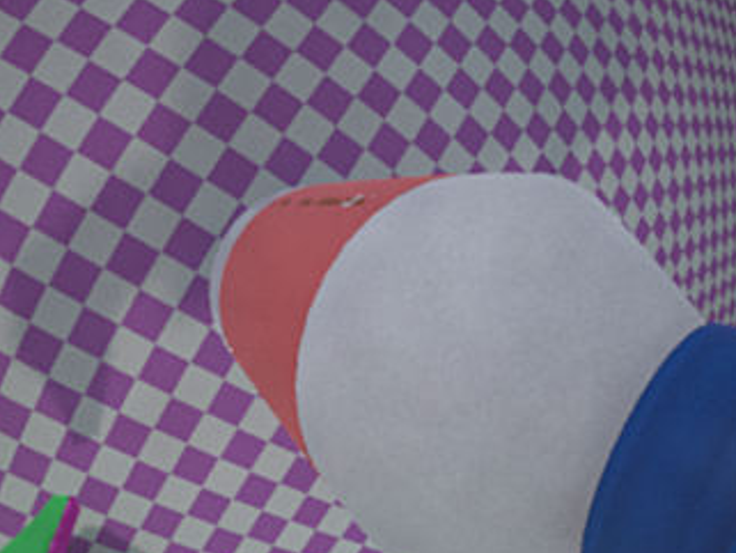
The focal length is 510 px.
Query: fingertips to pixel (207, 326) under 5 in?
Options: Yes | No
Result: Yes
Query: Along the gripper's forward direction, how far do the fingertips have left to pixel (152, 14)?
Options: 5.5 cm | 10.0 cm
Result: 5.5 cm
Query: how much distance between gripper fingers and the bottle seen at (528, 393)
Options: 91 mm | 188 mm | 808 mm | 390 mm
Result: 91 mm
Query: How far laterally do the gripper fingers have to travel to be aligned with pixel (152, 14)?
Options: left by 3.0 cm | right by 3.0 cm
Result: left by 3.0 cm
